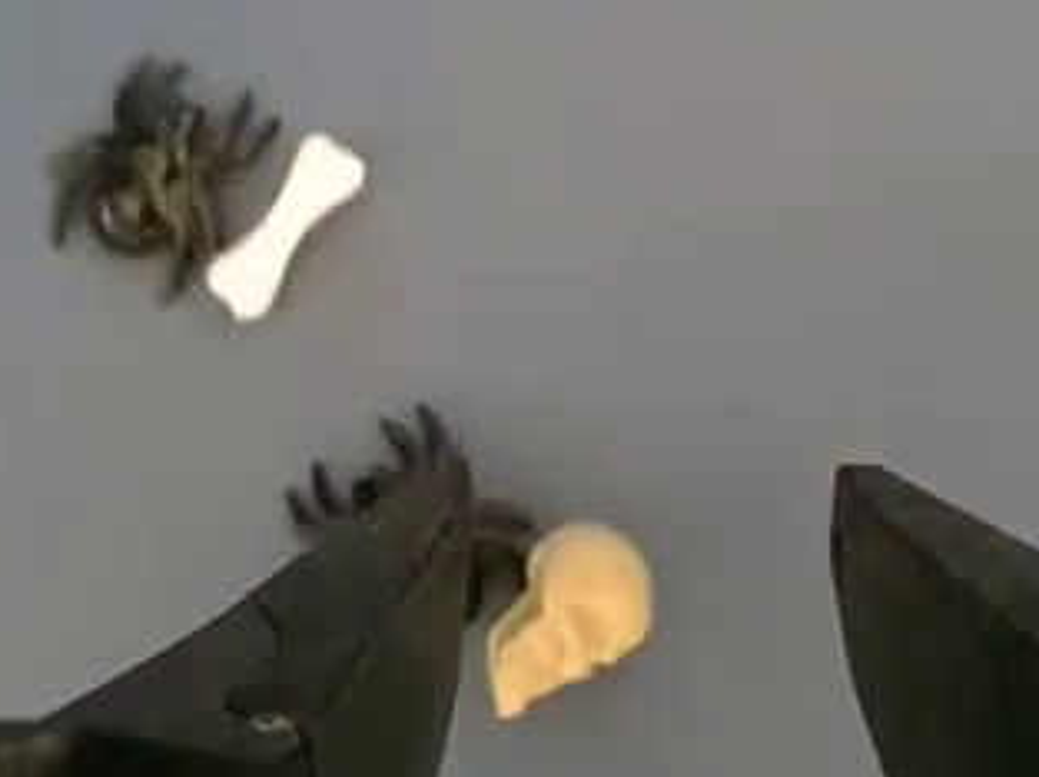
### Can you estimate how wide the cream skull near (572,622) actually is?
2.1 cm

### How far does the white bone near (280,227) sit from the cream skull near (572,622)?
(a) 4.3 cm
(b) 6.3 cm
(b)

